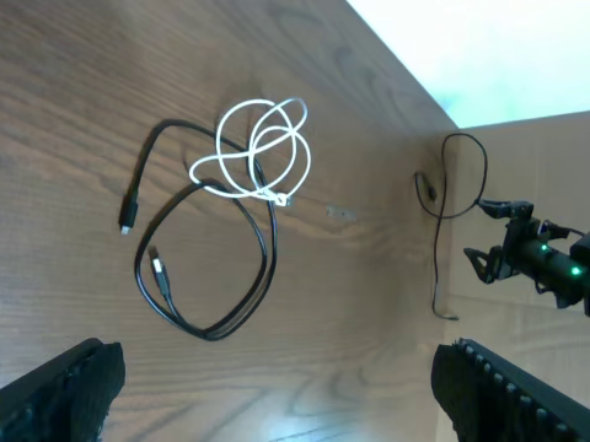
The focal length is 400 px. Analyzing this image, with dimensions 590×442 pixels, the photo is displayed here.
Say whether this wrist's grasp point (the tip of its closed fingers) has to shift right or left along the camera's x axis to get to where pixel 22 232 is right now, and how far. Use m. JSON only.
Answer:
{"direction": "left", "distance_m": 0.179}

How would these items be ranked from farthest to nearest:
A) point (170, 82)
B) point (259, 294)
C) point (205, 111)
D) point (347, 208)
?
point (347, 208) > point (259, 294) > point (205, 111) > point (170, 82)

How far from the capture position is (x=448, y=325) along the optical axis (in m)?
0.954

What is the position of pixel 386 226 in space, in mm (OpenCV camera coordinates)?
(157, 10, 697)

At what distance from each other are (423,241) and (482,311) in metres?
0.239

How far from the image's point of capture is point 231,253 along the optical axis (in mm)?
411

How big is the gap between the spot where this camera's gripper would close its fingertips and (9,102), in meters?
0.265

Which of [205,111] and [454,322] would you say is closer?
[205,111]

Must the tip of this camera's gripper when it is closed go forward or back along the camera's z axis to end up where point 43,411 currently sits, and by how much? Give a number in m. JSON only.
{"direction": "back", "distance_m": 0.026}

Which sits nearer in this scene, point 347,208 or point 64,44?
point 64,44

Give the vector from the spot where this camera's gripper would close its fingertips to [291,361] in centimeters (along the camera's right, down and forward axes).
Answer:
(0.0, 14.1, 40.0)

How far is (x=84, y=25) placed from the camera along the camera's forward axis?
0.289m

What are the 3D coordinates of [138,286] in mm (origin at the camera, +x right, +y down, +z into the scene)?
(-131, 55, 327)

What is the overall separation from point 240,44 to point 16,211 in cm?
27.0

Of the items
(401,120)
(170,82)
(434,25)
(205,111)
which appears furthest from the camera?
(401,120)

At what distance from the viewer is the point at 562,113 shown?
871mm

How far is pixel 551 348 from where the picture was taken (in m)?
0.824

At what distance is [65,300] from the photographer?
28.2 centimetres

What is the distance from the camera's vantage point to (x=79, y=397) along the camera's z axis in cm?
8.0

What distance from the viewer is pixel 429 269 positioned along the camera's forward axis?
86.3 centimetres

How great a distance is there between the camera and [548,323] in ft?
2.735

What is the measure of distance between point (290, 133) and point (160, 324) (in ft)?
0.868

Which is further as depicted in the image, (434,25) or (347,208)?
(434,25)

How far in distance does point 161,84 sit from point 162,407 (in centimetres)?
28.5

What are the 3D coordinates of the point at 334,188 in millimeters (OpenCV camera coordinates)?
(55, -46, 565)

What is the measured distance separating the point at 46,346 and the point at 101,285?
0.182 feet

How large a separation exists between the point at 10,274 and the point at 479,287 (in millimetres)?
912
